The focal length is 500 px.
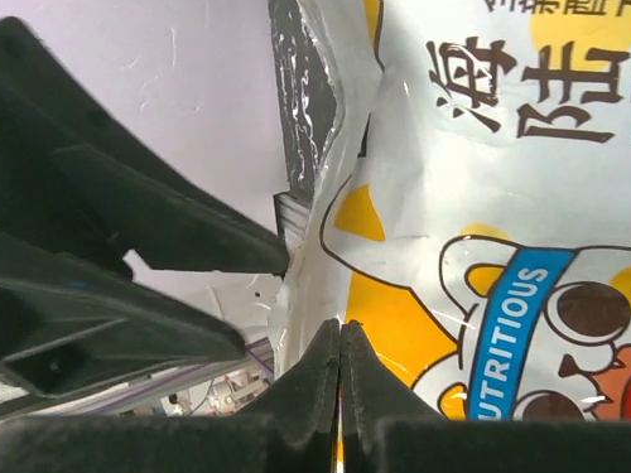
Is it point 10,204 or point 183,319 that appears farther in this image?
point 10,204

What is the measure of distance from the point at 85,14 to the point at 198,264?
0.685 metres

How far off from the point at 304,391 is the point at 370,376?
1.5cm

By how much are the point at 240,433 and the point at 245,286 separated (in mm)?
556

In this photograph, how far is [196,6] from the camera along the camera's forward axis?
0.789 m

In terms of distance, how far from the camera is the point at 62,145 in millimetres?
174

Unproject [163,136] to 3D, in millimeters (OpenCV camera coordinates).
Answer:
(-244, -160, 824)

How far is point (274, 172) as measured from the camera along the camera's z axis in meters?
0.927

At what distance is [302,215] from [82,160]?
695mm

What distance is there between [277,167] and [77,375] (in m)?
0.772

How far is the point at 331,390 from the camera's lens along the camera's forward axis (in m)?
0.090

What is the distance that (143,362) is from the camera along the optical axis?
168 mm

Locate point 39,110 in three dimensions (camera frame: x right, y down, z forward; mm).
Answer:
(-89, -40, 166)

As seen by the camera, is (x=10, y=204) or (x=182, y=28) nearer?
(x=10, y=204)

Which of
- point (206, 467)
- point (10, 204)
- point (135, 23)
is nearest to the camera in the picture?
point (206, 467)

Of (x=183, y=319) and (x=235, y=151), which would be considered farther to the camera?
(x=235, y=151)

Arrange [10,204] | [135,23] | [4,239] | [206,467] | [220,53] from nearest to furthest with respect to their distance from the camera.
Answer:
[206,467] < [4,239] < [10,204] < [135,23] < [220,53]

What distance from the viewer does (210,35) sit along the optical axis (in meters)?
0.810

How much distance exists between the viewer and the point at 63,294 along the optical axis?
0.147 meters

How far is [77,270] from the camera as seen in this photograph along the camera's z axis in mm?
148

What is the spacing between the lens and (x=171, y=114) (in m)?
0.819

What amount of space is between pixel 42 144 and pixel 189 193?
54 millimetres

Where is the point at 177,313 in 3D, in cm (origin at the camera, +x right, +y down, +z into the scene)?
(-4.1, 2.3, 14.8)
